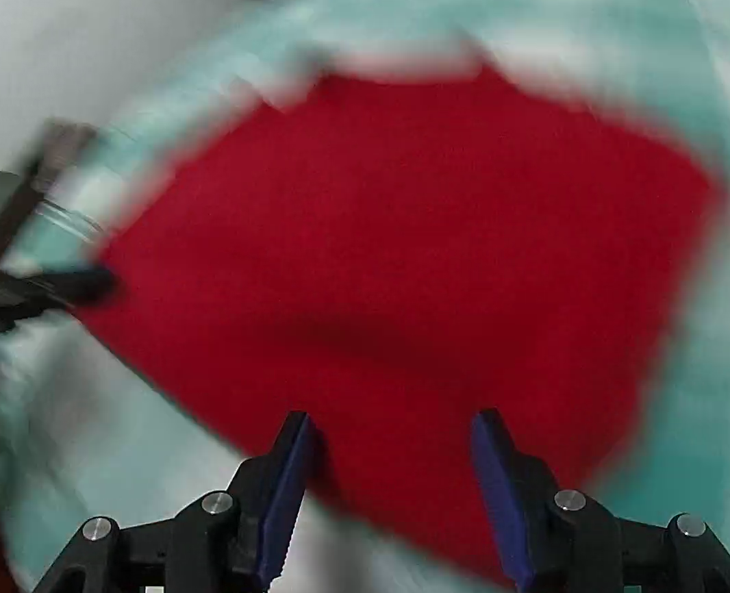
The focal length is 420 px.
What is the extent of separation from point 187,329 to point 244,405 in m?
0.06

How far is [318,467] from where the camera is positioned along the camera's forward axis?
0.14 meters

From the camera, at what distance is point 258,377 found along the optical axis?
164 mm

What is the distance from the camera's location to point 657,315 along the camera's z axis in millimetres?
122

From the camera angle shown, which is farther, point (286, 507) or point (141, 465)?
point (141, 465)

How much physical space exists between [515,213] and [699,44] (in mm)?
252

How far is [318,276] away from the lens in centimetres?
18.1

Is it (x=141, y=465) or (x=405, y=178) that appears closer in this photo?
(x=141, y=465)

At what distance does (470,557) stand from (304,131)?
0.874 ft

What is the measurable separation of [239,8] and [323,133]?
263.2 cm

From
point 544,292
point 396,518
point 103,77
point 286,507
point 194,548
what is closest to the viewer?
point 194,548

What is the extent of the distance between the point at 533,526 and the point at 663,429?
0.07m

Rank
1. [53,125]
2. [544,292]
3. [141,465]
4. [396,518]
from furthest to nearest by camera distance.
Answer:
[53,125] > [141,465] > [544,292] > [396,518]

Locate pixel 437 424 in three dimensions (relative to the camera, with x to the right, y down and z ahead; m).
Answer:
(0.023, 0.041, 0.128)

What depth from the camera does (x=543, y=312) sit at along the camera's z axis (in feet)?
0.44

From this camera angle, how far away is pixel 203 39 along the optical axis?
2.00 meters

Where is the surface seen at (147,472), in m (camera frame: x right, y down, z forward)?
(-0.099, 0.077, 0.159)

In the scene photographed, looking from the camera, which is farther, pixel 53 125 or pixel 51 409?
pixel 53 125

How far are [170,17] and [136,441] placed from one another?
2.49 meters

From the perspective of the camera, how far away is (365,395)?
0.14 metres

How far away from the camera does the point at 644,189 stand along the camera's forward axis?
14.7cm

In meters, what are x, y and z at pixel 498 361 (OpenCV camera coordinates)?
(0.043, 0.021, 0.132)

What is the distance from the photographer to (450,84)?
24.5cm
